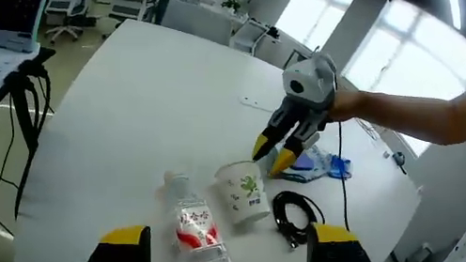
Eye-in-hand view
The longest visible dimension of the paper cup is 8.4 cm.
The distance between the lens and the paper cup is 26.9 cm.
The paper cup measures 5.8 cm across.
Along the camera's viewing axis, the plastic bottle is 17.7 cm out.
